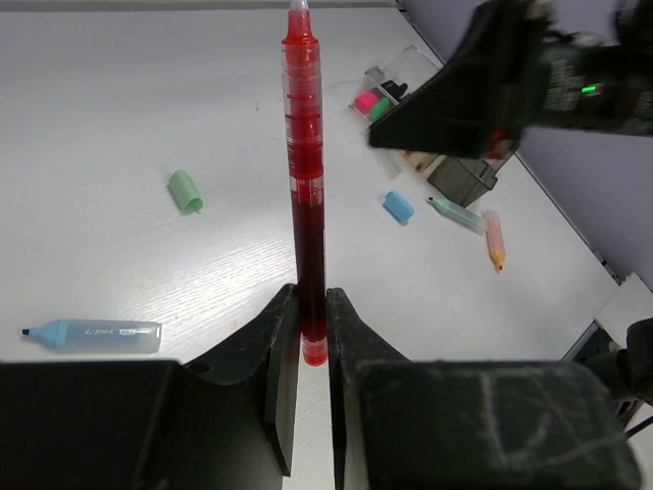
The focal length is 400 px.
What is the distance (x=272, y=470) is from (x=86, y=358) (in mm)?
313

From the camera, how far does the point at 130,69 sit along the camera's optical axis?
47.1cm

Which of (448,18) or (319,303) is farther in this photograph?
(448,18)

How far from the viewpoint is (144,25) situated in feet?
1.679

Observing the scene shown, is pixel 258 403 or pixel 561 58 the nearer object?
pixel 258 403

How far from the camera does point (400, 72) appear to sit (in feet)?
2.174

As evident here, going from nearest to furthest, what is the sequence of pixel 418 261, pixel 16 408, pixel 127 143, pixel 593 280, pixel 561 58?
pixel 16 408 < pixel 561 58 < pixel 127 143 < pixel 418 261 < pixel 593 280

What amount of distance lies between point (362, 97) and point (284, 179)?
0.209 meters

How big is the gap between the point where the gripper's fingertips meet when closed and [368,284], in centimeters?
33.0

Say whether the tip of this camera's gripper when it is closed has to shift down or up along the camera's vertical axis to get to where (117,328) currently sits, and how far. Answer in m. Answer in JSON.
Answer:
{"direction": "down", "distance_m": 0.049}

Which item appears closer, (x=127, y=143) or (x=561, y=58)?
(x=561, y=58)

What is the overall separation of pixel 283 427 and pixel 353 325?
1.16 inches

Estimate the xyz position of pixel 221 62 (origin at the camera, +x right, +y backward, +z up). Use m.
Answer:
(-0.146, -0.538, 0.255)

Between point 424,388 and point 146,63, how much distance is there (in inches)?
22.14

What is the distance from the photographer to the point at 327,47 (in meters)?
0.653

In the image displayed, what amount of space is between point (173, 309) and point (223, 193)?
0.145 metres

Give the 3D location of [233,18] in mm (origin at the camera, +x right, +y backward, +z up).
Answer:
(-143, -589, 345)

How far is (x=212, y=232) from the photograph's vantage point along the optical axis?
1.384 ft

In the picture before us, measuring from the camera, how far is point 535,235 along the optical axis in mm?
657

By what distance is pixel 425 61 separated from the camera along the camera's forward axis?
651 millimetres

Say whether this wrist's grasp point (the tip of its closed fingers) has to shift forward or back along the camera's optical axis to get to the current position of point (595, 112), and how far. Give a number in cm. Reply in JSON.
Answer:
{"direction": "forward", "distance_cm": 10.7}

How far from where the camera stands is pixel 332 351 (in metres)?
0.087

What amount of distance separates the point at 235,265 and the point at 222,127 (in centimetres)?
18.6

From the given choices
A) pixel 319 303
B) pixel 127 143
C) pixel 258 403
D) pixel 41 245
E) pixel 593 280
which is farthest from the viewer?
pixel 593 280

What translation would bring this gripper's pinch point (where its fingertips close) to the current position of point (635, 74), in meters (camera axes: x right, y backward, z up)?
(0.194, -0.094, 0.125)

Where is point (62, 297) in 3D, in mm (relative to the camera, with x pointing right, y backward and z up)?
(-228, -337, -40)

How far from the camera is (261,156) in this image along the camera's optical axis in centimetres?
49.4
